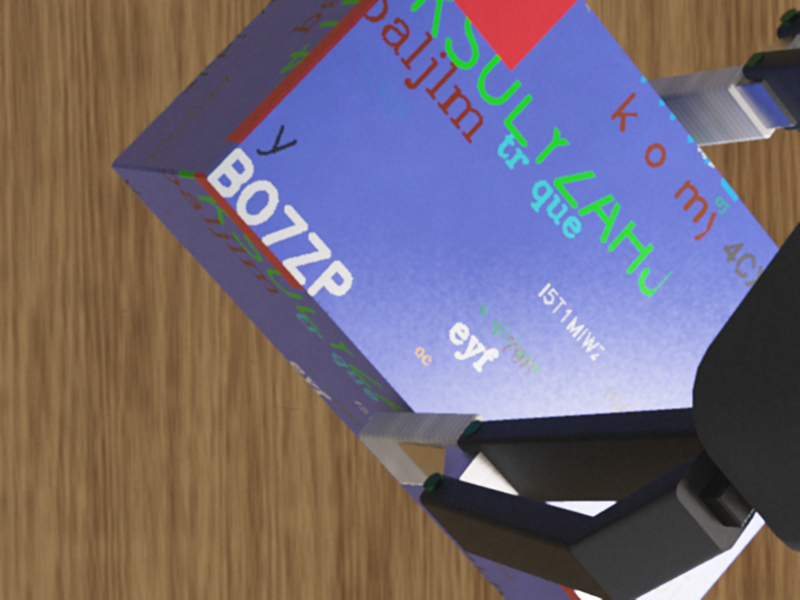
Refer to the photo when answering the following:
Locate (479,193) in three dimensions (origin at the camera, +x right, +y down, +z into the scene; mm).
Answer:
(18, -24, 554)

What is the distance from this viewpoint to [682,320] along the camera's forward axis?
581 mm

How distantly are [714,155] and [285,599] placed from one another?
46.2 cm

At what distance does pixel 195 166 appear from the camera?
53.3 centimetres

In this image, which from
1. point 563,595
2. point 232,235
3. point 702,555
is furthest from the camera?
point 563,595

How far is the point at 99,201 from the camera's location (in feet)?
6.051

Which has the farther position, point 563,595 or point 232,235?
point 563,595

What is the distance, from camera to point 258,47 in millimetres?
569

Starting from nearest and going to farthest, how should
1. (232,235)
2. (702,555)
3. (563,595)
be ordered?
(702,555)
(232,235)
(563,595)

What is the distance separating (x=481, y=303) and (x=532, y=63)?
0.181ft

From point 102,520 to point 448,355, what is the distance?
4.374 feet

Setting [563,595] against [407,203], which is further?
[563,595]

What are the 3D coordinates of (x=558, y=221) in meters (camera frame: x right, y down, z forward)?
(0.036, -0.018, 0.564)

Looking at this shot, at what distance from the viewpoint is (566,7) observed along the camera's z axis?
0.560m

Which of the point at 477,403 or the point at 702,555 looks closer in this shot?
the point at 702,555

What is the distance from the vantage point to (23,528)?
1858 millimetres

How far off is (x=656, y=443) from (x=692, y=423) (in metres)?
0.011

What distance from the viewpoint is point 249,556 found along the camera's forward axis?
185.9 centimetres

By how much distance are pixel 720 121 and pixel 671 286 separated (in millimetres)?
41

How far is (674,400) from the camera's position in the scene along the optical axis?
58.2 centimetres

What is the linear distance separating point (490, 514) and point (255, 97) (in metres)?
0.112

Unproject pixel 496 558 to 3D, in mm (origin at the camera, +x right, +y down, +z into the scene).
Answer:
(20, 53, 509)

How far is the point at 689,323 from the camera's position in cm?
58.2
